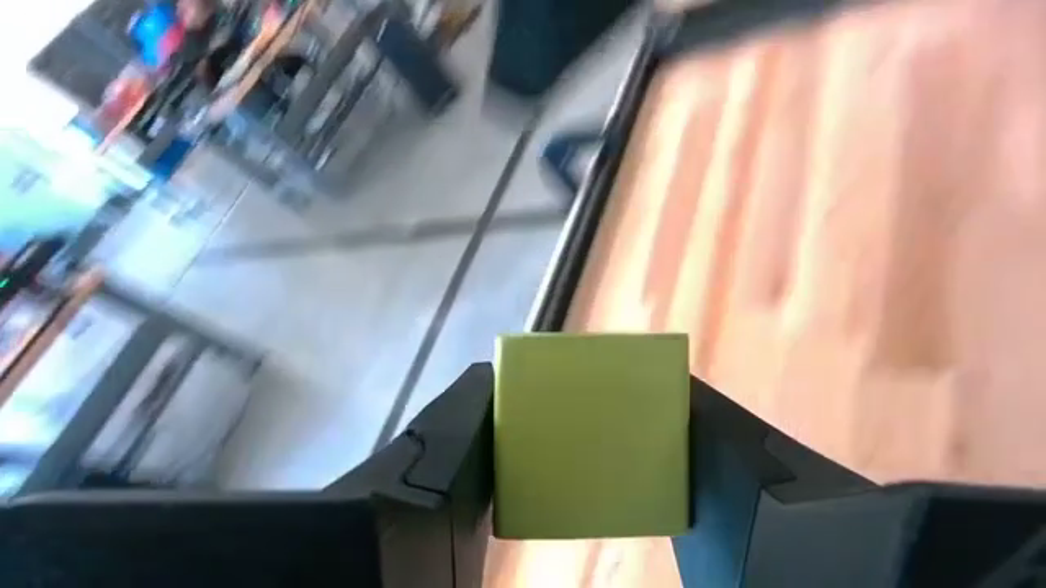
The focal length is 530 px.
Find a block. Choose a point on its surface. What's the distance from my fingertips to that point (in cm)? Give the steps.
Where the fingertips would meet: pixel (575, 391), depth ≈ 11.0 cm
Block: pixel (590, 389), depth ≈ 7.7 cm
Ahead = object depth - fingertip depth = 7.7 - 11.0 = -3.3 cm
Right of the fingertips ≈ -0.1 cm
Down from the fingertips ≈ -0.6 cm
Total distance = √(ahead² + right² + down²) = √((-3.3)² + (-0.1)² + (-0.6)²) = 3.4 cm
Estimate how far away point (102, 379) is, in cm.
231.9
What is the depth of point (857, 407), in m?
0.311
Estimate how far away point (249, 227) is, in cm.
428.4
